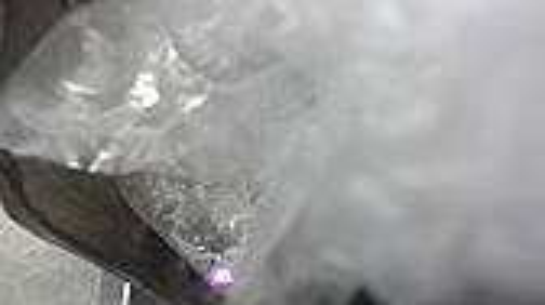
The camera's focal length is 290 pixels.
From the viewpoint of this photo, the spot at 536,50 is 4.5 inches away.
